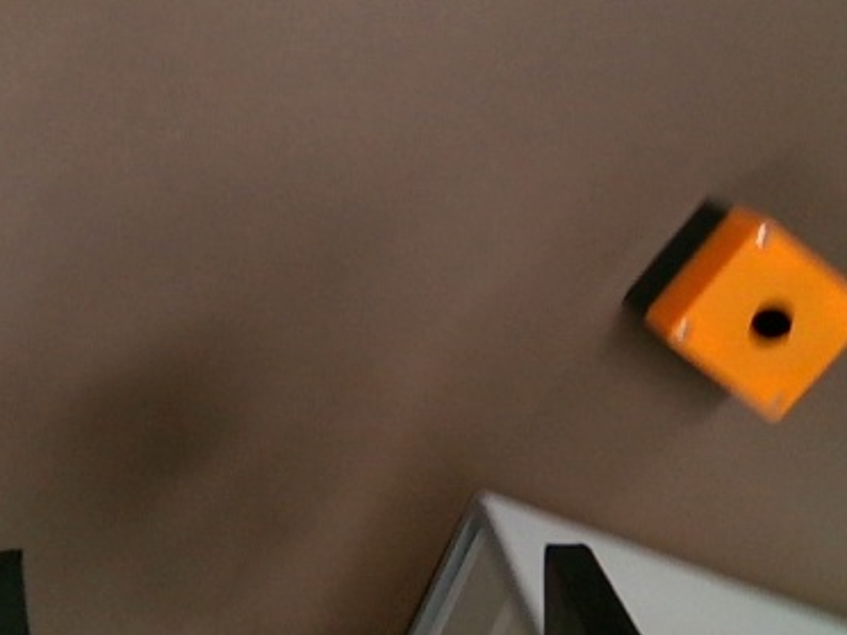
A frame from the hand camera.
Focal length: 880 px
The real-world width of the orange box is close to 9.8 cm.
